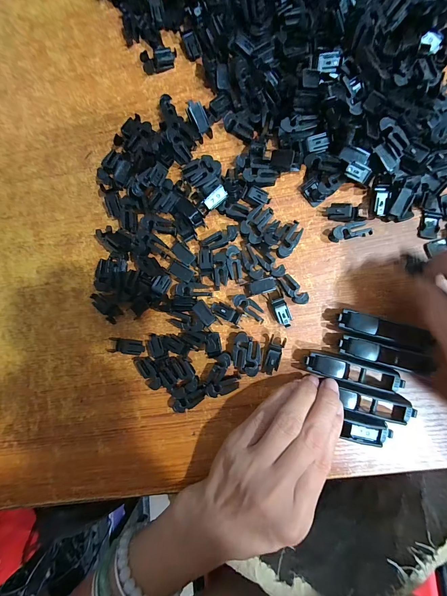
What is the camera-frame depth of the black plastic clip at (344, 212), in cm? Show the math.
Edge pixels: (322, 213), (365, 213)
Physical span across the view ≈ 3.4 cm
Span in pixels = 365 - 322 = 43 px
Focal length ≈ 260 px
Distance from the camera = focal length × physical span / span in pixels = 260 × 3.4 / 43 = 20.6 cm
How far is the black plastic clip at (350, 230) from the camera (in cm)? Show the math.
Edge pixels: (328, 238), (371, 228)
Physical span across the view ≈ 3.5 cm
Span in pixels = √((371 - 328)² + (238 - 228)²) = 44 px
Distance from the camera = focal length × physical span / span in pixels = 260 × 3.5 / 44 = 20.7 cm
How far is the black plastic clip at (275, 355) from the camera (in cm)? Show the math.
Edge pixels: (278, 337), (267, 375)
Physical span across the view ≈ 3.1 cm
Span in pixels = √((278 - 267)² + (375 - 337)²) = 40 px
Distance from the camera = focal length × physical span / span in pixels = 260 × 3.1 / 40 = 20.1 cm
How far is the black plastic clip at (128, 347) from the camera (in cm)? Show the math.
Edge pixels: (112, 344), (145, 349)
Physical span across the view ≈ 2.8 cm
Span in pixels = √((145 - 112)² + (349 - 344)²) = 33 px
Distance from the camera = focal length × physical span / span in pixels = 260 × 2.8 / 33 = 22.1 cm
